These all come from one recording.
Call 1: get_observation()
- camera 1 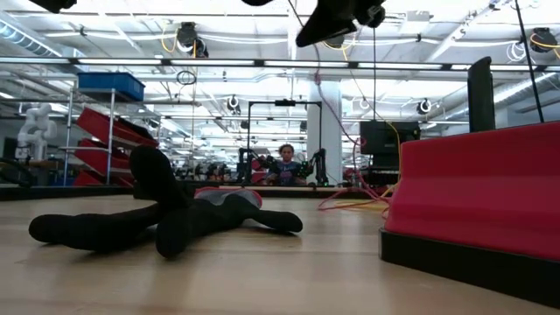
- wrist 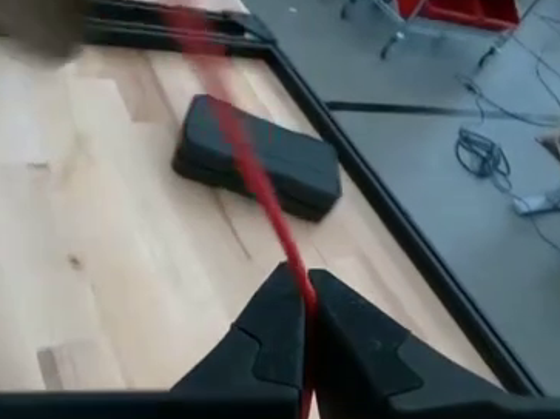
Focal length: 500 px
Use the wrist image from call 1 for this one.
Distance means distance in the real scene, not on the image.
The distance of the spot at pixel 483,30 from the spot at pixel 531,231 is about 1.63m.
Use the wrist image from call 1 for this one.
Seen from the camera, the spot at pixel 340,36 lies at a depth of 2.92m.
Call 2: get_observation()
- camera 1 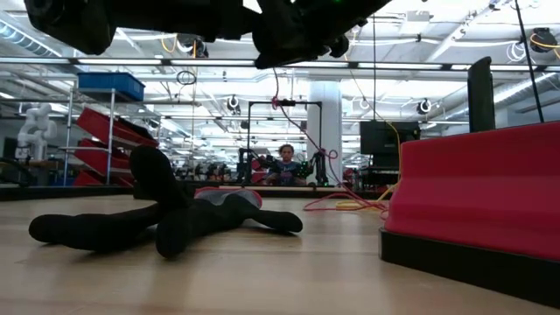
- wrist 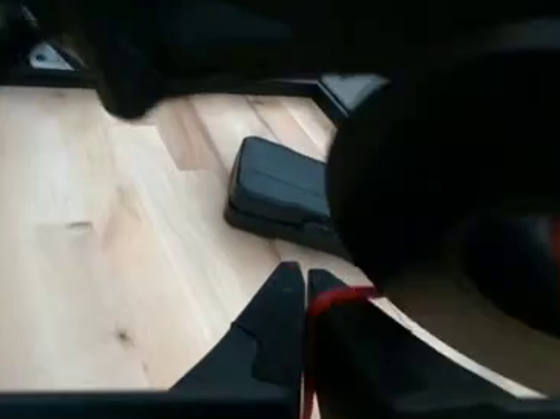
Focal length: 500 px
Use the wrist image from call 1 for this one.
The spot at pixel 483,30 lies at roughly 3.32m from the camera.
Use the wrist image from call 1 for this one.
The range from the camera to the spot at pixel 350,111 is 2.35m.
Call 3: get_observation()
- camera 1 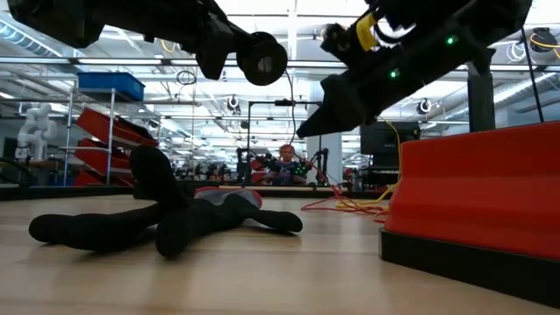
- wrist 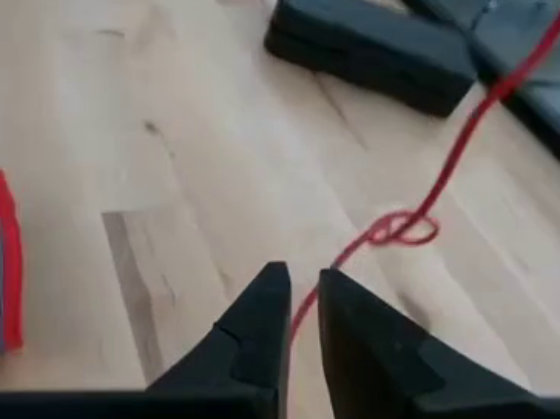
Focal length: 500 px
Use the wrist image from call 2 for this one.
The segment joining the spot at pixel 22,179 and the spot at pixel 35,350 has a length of 0.14m.
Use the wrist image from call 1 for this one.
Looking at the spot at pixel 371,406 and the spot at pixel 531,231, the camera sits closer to the spot at pixel 371,406.
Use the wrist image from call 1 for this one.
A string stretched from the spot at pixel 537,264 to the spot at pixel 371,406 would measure 2.38m.
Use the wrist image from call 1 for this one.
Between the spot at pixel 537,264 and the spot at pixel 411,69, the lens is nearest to the spot at pixel 537,264.
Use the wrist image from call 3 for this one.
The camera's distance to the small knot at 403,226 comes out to 0.29m.
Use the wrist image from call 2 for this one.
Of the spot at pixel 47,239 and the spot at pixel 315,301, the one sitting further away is the spot at pixel 47,239.
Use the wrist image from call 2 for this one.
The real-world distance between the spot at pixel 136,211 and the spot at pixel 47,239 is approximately 0.07m.
